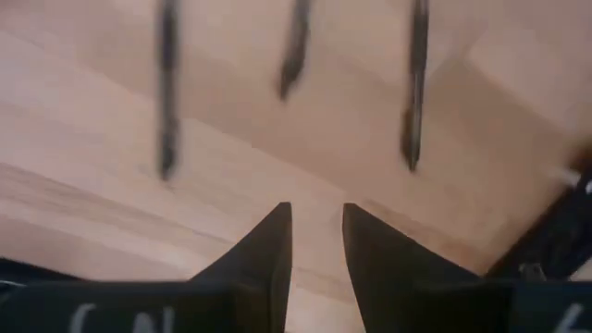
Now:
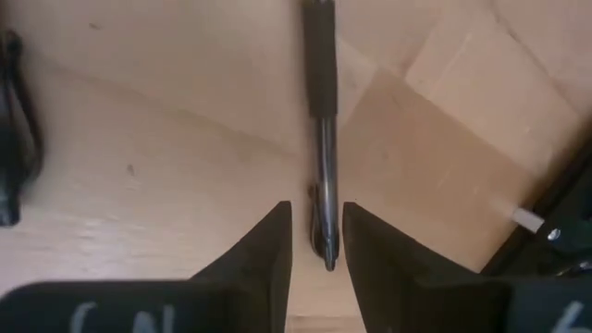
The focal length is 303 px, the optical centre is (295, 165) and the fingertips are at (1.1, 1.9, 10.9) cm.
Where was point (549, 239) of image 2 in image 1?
[587, 191]
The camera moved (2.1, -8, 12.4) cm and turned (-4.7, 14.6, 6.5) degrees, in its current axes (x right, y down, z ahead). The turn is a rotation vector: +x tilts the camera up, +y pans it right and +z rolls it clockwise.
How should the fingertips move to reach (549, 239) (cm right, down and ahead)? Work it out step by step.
In image 1: (587, 191)
Lens distortion: small
With the camera's turn undone = (587, 191) rotated by (4.7, -14.6, -6.5) degrees = (465, 140)
Parallax in y = 140 - 239 = -99 px
Pixels from centre = 140 - 165 = -25 px
Depth = (focal length · move down - pixels from centre · move ahead) / parallax = (303 · (-8) - (-25) · 12.4) / (-99) = (-2424 - (-310)) / (-99) = -2114 / (-99) = 21.4 cm
Right of the camera ≈ 18.3 cm
Down from the camera ≈ 5.2 cm
From the fingertips = (right, down, depth) - fingertips = (18.3, 5.2, 21.4) - (1.1, 1.9, 10.9) = (17.2, 3.3, 10.5) cm
Between the fingers? no
